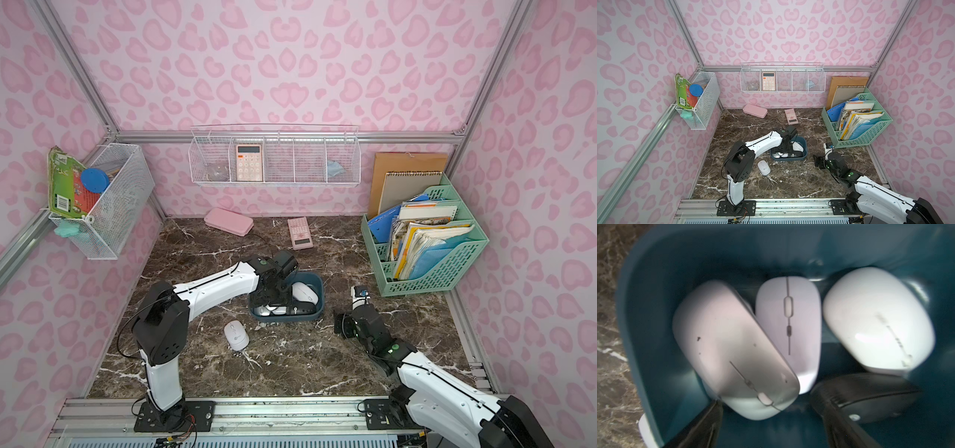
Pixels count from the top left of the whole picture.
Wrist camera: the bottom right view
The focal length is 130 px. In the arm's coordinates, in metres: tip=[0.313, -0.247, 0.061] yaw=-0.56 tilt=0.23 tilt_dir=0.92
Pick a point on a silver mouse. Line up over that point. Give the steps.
Silver mouse: at (722, 340)
Going straight down, the gripper lands at: (772, 406)
Gap right in the picture ≈ -0.032 m
Gap up in the picture ≈ 0.049 m
Picture right, in the arm's axes = (cos(yaw), sin(yaw)) = (cos(-0.56), sin(-0.56)) = (0.847, -0.531)
Picture up, in the arm's axes = (-sin(yaw), cos(yaw)) = (0.531, 0.847)
Move = gap right × picture right + gap up × picture up = -0.032 × (0.847, -0.531) + 0.049 × (0.531, 0.847) = (-0.001, 0.058) m
New position = tip + move = (0.313, -0.247) + (-0.001, 0.058) = (0.312, -0.189) m
Distance to move = √((-0.001)² + 0.058²) = 0.058 m
Lined up to begin with (within 0.02 m)? 0.058 ≥ 0.02, so no
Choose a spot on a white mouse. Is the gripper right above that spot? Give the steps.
White mouse: at (873, 324)
Going straight down, the gripper lands at: (772, 406)
Gap right in the picture ≈ 0.077 m
Gap up in the picture ≈ 0.056 m
Picture right, in the arm's axes = (cos(yaw), sin(yaw)) = (cos(-0.56), sin(-0.56)) = (0.847, -0.531)
Picture up, in the arm's axes = (-sin(yaw), cos(yaw)) = (0.531, 0.847)
Move = gap right × picture right + gap up × picture up = 0.077 × (0.847, -0.531) + 0.056 × (0.531, 0.847) = (0.095, 0.007) m
New position = tip + move = (0.313, -0.247) + (0.095, 0.007) = (0.408, -0.240) m
Distance to move = √(0.095² + 0.007²) = 0.095 m
Lined up (within 0.02 m)? 0.095 ≥ 0.02, so no
